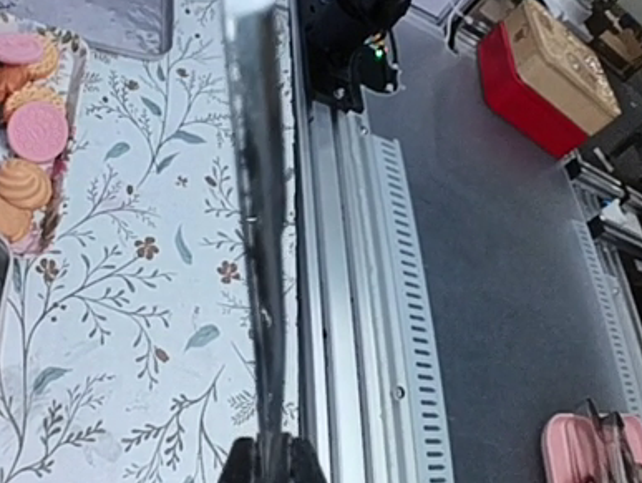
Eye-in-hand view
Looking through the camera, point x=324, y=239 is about forty-eight centimetres away.
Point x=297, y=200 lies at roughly forty-eight centimetres from the camera.
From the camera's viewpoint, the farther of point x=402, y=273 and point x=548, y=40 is point x=548, y=40.
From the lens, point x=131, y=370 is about thirty-three centimetres away.
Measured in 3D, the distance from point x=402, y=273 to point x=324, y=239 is eight centimetres.
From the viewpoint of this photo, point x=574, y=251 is seventy-three centimetres away.
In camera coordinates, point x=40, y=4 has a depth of forty-two centimetres.
